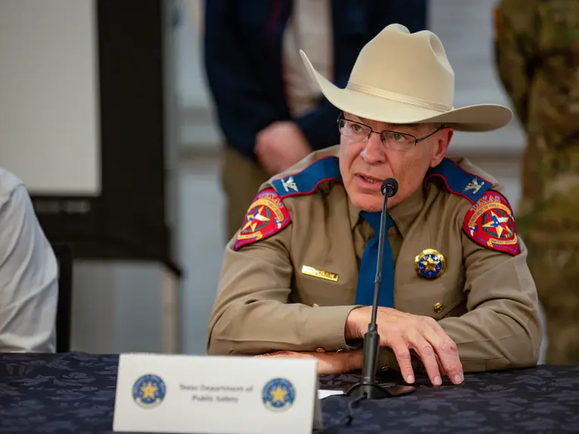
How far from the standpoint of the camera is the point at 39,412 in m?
3.67

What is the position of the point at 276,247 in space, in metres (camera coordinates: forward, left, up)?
(4.92, 0.03, -0.07)

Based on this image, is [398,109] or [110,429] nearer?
[110,429]

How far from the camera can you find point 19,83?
850 centimetres

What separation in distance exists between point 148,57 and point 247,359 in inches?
193

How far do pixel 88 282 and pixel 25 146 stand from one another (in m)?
1.65

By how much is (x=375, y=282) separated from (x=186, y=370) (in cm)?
109

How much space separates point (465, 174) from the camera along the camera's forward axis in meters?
5.10

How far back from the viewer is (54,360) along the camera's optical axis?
4514 millimetres

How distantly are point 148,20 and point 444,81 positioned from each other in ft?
11.0

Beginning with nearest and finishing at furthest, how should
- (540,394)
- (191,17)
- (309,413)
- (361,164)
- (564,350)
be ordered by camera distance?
(309,413) → (540,394) → (361,164) → (564,350) → (191,17)

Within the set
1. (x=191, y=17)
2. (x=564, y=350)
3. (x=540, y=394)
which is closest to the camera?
(x=540, y=394)

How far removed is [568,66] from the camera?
7.25 meters

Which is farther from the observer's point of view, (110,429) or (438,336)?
(438,336)

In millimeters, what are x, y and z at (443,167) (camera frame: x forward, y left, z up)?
(5127, -370, 120)

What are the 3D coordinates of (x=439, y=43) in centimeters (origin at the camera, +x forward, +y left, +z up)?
(507, -36, 41)

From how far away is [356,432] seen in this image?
3.41m

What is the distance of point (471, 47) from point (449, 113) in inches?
213

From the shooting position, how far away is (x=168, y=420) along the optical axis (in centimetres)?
335

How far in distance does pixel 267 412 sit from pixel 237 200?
177 inches

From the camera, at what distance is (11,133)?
335 inches

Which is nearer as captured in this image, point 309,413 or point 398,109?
point 309,413

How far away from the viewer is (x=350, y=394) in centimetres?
390
